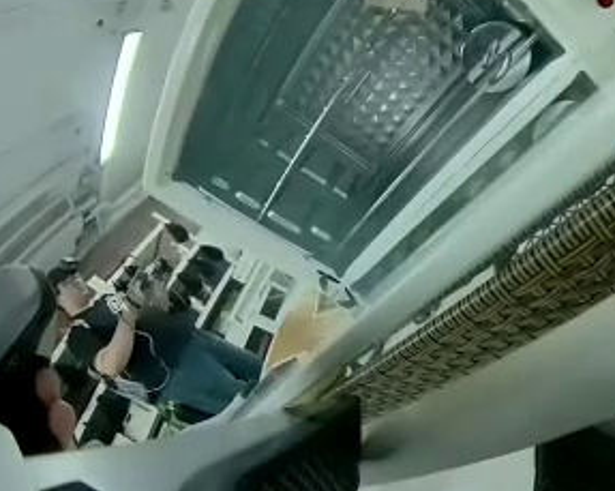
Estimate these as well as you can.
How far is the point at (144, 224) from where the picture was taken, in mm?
Approximately 4122 mm.

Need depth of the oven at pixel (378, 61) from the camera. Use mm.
Approximately 420 mm.

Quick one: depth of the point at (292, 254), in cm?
Approximately 37.1 cm.

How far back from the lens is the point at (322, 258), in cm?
Approximately 37.9 cm.

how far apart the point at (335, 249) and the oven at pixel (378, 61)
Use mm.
Approximately 273 mm.

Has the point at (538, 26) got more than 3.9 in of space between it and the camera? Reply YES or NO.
YES.

